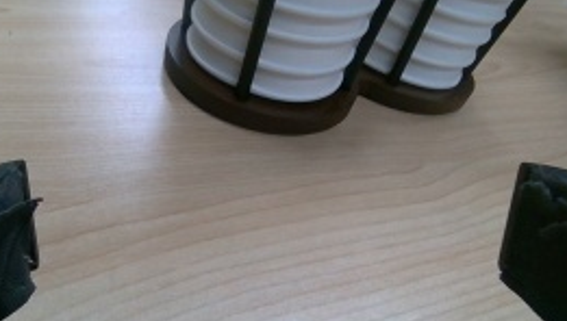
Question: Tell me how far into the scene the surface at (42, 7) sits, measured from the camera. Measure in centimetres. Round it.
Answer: 26 cm

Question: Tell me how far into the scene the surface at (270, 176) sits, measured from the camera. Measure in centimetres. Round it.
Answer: 21 cm

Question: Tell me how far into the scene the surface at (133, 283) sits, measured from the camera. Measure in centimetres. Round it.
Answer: 15 cm

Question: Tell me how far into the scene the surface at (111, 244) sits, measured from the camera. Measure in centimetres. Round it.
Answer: 16 cm

